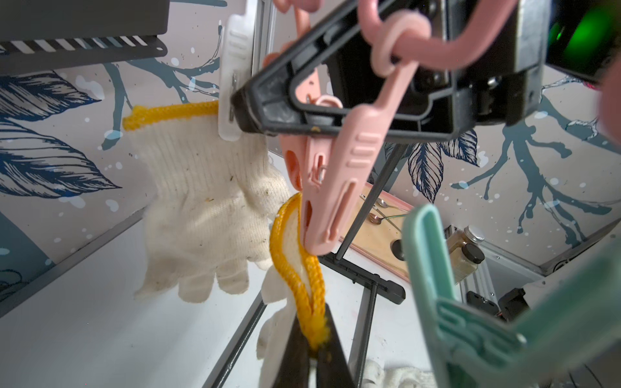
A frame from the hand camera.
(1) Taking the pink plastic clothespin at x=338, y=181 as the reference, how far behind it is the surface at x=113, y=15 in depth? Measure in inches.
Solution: 4.8
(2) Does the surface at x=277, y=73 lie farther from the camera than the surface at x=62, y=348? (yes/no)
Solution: No.
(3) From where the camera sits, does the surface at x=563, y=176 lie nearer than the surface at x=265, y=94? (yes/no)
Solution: No.
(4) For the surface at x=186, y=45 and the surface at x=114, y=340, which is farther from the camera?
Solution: surface at x=186, y=45
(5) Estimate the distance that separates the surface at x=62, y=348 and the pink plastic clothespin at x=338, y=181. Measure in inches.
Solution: 18.0
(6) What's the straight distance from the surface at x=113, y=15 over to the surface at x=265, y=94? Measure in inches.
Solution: 9.1
